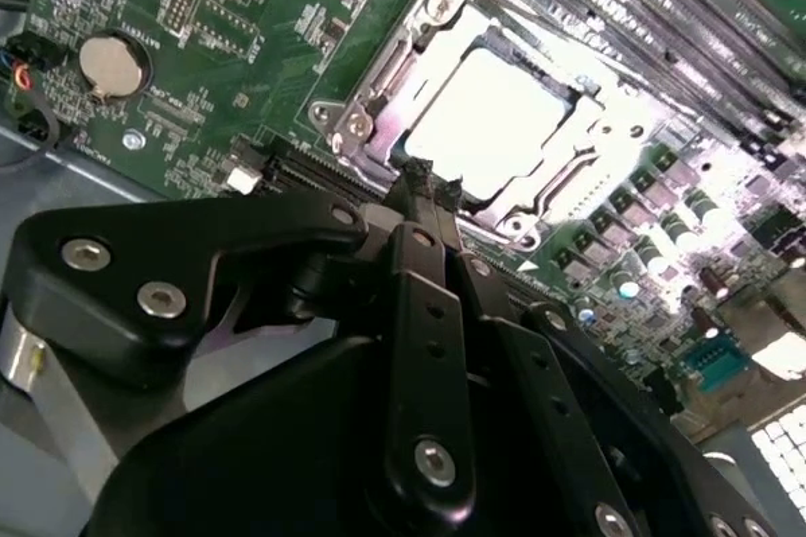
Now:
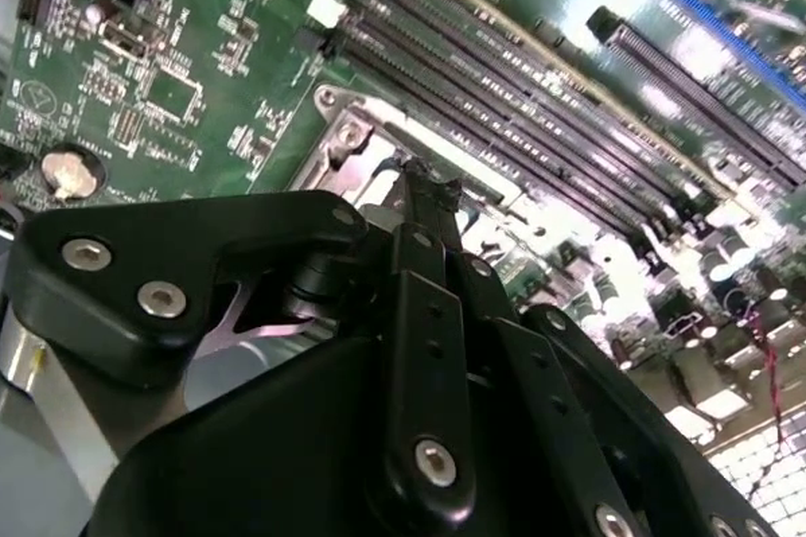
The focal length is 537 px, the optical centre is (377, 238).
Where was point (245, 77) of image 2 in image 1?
out of view
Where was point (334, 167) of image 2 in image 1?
[417, 50]
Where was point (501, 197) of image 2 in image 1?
[597, 88]
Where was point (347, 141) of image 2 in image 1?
[436, 15]
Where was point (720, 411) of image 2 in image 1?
out of view
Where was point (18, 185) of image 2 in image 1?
[47, 86]
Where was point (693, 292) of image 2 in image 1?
[797, 207]
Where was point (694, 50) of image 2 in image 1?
out of view
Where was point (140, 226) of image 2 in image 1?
on the gripper
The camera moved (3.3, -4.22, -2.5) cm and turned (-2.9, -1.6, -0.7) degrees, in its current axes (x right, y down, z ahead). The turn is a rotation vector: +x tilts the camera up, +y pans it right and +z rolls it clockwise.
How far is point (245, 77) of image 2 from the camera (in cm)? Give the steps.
In image 1: out of view, so can't triangulate
Depth ≈ 17.6 cm
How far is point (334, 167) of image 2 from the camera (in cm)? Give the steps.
In image 1: (417, 50)
Lens distortion: small
With the camera's turn undone = (417, 50) rotated by (2.9, 1.6, 0.7) degrees = (436, 19)
Shift in y = 19 - 167 = -148 px
Pixels from centre = 19 - 238 = -219 px
Depth = (focal length × move down - pixels from centre × move ahead) / shift = (537 × (-4.22) - (-219) × (-2.5)) / (-148) = (-2266.14 - 547.5) / (-148) = -2813.64 / (-148) = 19.0 cm
